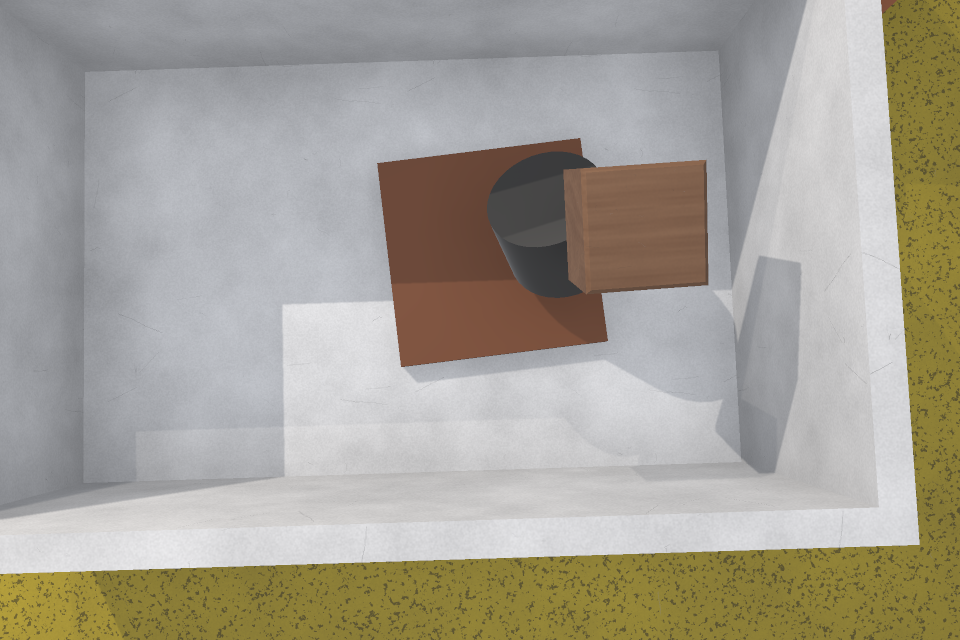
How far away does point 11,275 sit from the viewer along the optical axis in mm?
289

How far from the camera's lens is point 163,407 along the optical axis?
33.8 cm

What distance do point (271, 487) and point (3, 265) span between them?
12.5 cm

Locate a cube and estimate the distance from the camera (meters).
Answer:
(637, 226), 0.243 meters

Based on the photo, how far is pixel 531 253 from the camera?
28.8 centimetres

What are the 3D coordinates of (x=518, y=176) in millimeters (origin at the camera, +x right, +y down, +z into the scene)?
(15, -55, 304)

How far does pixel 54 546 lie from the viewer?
0.219m

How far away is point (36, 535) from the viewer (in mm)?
219

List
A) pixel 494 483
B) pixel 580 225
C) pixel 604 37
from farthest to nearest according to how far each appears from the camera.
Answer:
1. pixel 604 37
2. pixel 494 483
3. pixel 580 225

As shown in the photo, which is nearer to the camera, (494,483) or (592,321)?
(494,483)

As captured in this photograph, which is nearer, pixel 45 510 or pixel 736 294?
pixel 45 510

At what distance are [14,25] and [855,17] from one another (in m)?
0.292

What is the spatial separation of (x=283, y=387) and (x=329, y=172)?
95 millimetres

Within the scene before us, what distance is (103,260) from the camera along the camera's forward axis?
0.343m

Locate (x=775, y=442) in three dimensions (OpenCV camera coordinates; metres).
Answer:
(0.110, 0.046, 0.295)

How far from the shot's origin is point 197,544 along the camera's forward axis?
21.8 centimetres

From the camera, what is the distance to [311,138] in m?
0.346

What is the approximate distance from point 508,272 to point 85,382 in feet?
0.613
